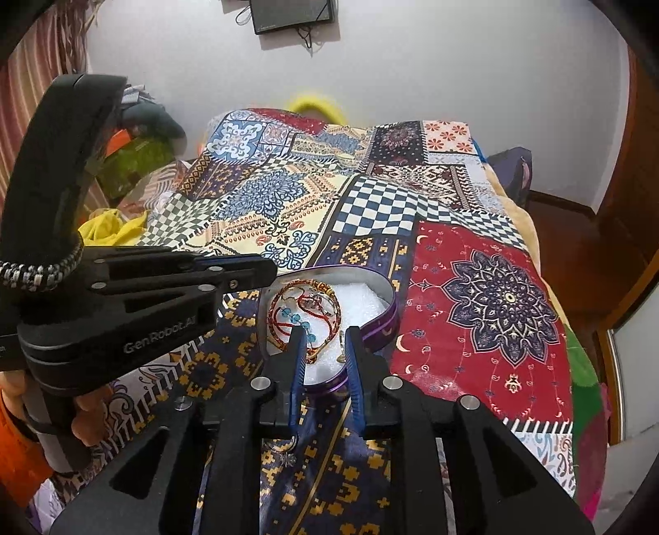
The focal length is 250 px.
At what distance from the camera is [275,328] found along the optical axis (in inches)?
6.79

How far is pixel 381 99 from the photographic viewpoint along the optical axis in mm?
1045

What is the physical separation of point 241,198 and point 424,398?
33.5cm

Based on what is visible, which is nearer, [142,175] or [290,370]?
[290,370]

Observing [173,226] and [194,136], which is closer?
[173,226]

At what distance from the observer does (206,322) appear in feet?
0.297

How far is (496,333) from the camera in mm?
150

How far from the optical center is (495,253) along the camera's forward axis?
209mm

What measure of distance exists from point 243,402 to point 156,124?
177.9 centimetres

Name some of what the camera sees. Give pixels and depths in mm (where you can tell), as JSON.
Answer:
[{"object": "heart-shaped purple tin", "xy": [385, 319], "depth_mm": 151}, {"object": "small gold ring", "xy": [342, 357]}, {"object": "red-and-gold beaded bracelet", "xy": [307, 288]}, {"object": "wall screen", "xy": [295, 15]}, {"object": "yellow cloth", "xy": [111, 224], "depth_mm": 525}, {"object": "patchwork bedspread", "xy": [486, 296], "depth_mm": 172}]

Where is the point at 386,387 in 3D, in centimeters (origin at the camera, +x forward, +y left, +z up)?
(7.4, -2.1, -3.7)

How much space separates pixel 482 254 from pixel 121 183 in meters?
1.775

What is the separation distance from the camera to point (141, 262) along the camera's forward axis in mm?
122

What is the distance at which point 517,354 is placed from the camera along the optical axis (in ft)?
0.439

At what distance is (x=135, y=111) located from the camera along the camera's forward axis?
0.995m

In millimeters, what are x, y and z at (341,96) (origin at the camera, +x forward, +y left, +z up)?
(1077, -102, 898)

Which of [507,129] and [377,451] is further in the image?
[507,129]

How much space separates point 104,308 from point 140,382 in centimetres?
13.4
